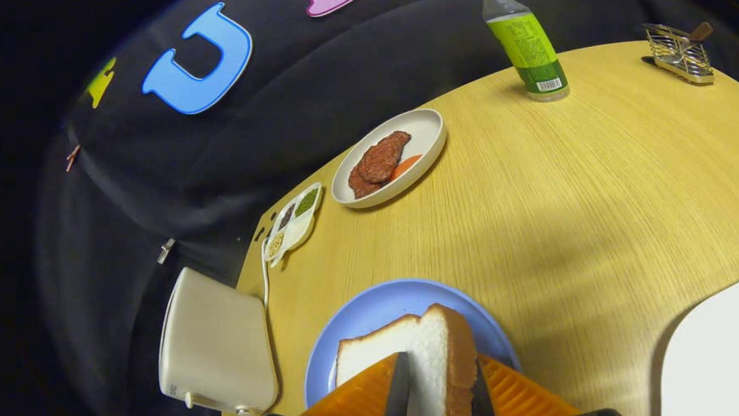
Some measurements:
Estimate the camera's range to point <496, 153>. Roughly is fine.
28 cm
Estimate the camera's range to point <566, 68>. Roughly is fine.
30 cm
Estimate the camera's range to point <542, 195>. Roughly is fine.
20 cm
